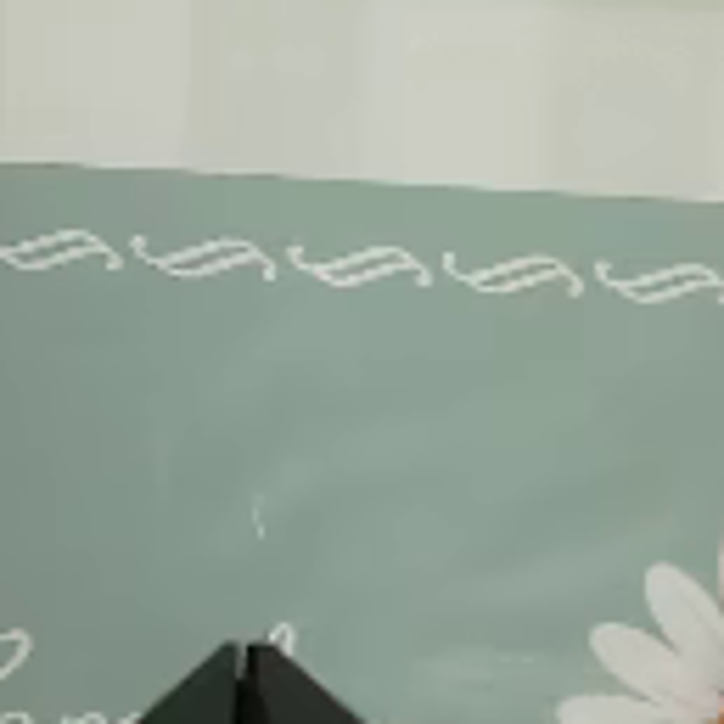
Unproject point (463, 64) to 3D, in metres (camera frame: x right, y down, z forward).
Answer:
(0.023, -0.068, 0.302)

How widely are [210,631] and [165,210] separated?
0.11m

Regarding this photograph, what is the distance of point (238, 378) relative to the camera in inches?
12.18

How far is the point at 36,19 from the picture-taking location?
28.5 cm

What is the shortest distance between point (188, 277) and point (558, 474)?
0.343 ft

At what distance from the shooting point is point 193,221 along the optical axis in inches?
11.81

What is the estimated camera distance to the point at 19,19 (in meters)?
0.28

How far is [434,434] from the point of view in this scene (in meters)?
0.32

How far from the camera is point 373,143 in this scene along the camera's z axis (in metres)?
0.30

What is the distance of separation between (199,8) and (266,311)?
7.1cm

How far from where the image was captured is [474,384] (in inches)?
12.53

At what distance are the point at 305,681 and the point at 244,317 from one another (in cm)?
14.4

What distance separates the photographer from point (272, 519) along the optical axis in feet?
1.04

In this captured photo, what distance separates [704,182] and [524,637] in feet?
0.40

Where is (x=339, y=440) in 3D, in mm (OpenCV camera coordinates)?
(-6, 19, 316)

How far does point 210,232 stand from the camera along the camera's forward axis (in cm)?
30.1

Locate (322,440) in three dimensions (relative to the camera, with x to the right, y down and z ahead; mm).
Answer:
(-10, 19, 316)

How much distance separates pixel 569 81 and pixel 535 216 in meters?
0.03
